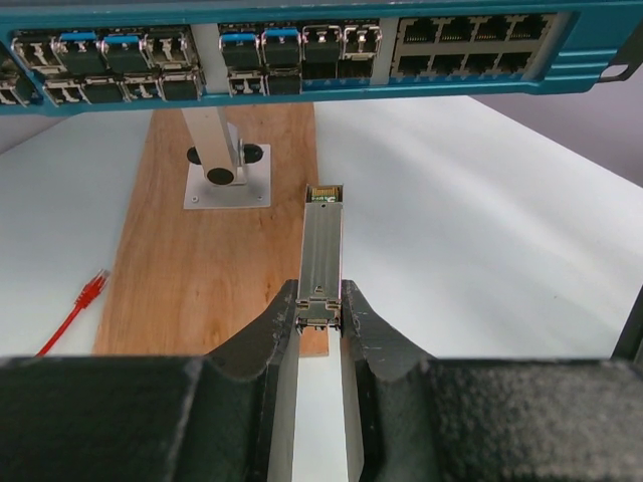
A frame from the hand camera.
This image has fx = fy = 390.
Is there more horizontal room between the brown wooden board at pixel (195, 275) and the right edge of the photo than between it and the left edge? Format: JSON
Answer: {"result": "yes"}
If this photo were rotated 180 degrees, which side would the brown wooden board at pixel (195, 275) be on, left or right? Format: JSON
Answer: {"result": "right"}
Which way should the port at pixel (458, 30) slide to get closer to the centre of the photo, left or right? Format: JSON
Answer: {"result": "left"}
